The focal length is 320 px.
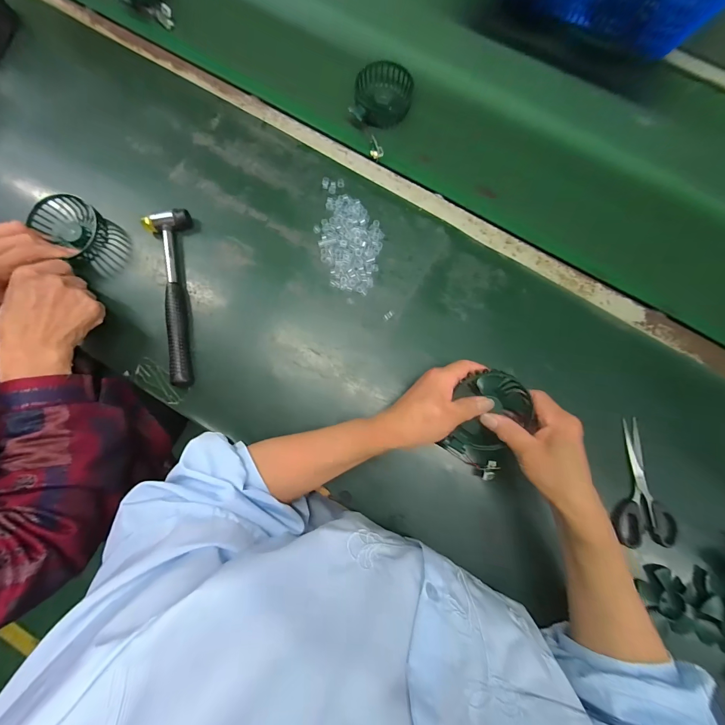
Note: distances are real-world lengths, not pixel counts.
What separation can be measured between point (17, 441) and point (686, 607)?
0.740m

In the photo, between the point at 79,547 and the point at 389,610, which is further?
the point at 79,547

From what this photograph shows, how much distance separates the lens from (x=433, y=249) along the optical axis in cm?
45.3

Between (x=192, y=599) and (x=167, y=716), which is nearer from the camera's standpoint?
(x=167, y=716)

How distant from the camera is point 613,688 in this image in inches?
10.82

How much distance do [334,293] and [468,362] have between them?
201 millimetres

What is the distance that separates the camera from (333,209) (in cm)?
45.5

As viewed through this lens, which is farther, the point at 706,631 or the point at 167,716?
the point at 706,631

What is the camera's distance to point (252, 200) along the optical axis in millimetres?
462

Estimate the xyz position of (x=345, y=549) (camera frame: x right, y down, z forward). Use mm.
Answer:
(-15, 159, 271)

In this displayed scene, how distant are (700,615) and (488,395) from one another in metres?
0.364

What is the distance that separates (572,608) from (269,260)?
535mm

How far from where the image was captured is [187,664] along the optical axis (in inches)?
6.41

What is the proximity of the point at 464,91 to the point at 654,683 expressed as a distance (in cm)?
83.6

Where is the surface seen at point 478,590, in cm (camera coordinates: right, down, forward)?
(11.1, 21.8, 30.4)

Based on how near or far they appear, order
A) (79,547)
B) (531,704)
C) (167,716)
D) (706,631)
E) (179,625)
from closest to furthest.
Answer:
(167,716) → (179,625) → (531,704) → (79,547) → (706,631)

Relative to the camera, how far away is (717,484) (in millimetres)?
391

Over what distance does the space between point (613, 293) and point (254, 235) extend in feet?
1.696

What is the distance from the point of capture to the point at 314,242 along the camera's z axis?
1.478 feet

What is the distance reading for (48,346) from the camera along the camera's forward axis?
343 mm

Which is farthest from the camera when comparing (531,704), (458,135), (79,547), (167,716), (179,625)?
(458,135)

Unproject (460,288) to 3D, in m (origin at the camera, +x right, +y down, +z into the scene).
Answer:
(0.135, -0.103, 0.443)

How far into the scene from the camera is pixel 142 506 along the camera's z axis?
0.918ft
